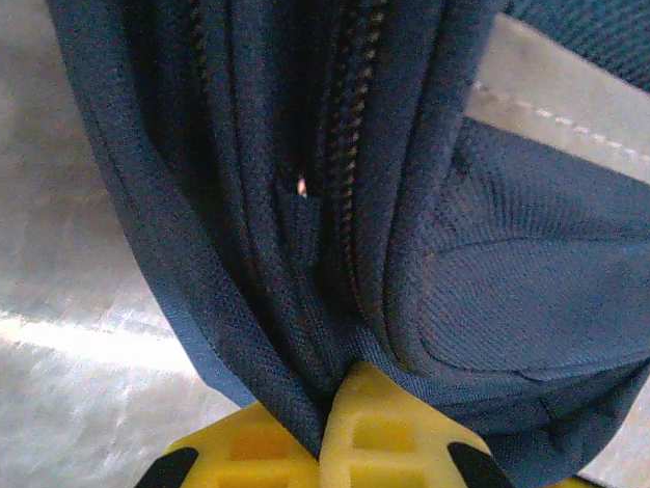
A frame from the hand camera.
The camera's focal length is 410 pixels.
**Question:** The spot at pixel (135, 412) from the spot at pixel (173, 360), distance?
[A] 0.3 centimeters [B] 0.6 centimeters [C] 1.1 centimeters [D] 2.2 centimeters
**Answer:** [D]

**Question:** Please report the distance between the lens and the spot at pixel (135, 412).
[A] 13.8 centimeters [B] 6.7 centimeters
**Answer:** [A]

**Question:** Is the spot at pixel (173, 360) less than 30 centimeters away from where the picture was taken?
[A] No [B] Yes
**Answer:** [B]

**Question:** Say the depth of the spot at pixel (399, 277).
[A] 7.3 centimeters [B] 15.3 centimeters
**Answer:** [A]

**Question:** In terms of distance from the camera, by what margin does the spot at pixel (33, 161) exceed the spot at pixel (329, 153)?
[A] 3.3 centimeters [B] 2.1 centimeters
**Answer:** [A]

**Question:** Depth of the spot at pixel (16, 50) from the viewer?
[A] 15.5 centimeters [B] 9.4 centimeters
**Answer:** [B]

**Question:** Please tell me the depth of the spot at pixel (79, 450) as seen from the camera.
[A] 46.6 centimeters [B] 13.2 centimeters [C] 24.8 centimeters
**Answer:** [B]

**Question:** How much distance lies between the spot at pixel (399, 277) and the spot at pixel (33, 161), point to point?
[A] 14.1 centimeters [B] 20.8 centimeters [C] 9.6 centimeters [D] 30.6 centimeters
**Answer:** [C]

